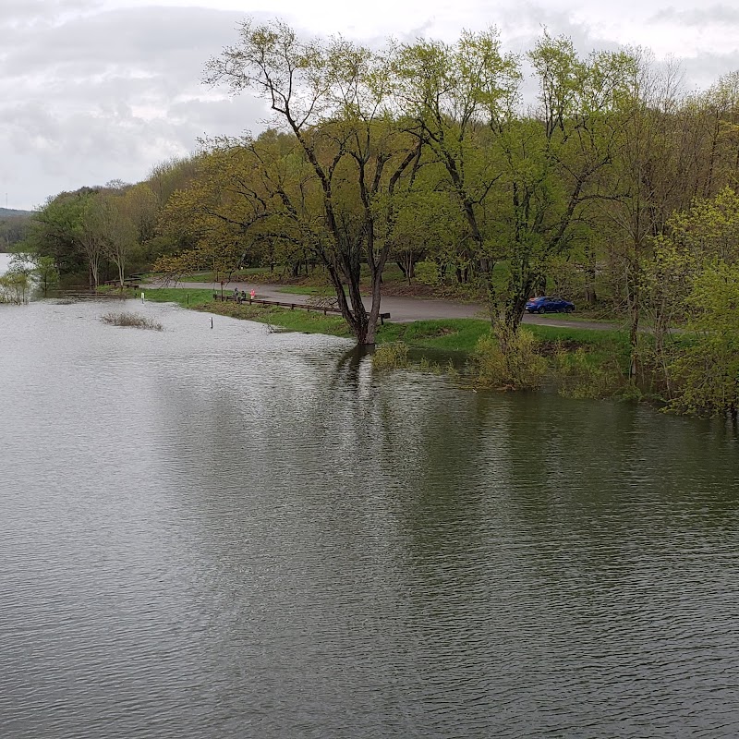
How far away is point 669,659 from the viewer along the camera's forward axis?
12664 millimetres

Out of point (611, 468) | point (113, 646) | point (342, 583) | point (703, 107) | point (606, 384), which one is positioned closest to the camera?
point (113, 646)

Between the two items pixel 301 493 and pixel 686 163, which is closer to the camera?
pixel 301 493

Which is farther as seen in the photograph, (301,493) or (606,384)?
(606,384)

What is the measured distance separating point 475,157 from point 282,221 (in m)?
10.7

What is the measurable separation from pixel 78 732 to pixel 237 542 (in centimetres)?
662

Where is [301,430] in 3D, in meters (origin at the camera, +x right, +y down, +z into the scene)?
(-2.09, 1.86, 27.05)

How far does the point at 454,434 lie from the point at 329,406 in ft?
19.9

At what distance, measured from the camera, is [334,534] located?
1772 centimetres

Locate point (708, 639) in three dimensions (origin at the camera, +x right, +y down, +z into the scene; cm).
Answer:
(512, 407, 1323)

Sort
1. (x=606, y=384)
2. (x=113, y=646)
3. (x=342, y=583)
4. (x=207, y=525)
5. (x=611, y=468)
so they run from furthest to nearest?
(x=606, y=384), (x=611, y=468), (x=207, y=525), (x=342, y=583), (x=113, y=646)

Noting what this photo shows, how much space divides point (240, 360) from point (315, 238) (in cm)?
710

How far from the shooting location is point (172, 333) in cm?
5469

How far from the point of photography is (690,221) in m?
27.0

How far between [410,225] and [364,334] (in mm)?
8306

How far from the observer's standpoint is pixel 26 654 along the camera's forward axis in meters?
12.7

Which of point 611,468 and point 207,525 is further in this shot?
point 611,468

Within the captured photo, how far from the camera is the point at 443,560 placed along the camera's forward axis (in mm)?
16375

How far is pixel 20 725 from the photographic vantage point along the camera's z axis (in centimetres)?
1091

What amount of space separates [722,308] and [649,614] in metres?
14.1

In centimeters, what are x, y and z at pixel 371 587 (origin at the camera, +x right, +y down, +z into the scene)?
(4, 375, 1514)

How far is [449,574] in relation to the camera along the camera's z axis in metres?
15.7

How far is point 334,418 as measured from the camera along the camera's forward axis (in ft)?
94.4
